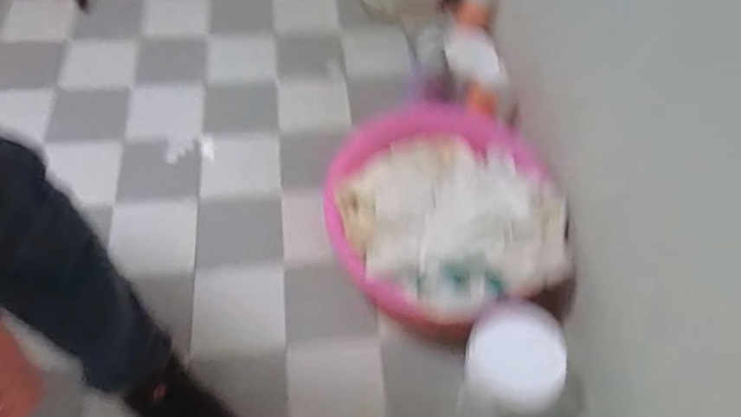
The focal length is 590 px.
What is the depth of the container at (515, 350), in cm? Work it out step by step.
Edges: (515, 300), (515, 412)
Actual span ≈ 16.3 cm
Span in pixels = 412 - 300 = 112 px
Depth = focal length * actual span / span in pixels = 590 * 16.3 / 112 = 85.9 cm
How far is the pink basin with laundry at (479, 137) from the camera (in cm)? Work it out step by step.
Edges: (327, 171), (543, 171)
Actual span ≈ 35.7 cm
Span in pixels = 543 - 327 = 216 px
Depth = focal length * actual span / span in pixels = 590 * 35.7 / 216 = 97.5 cm
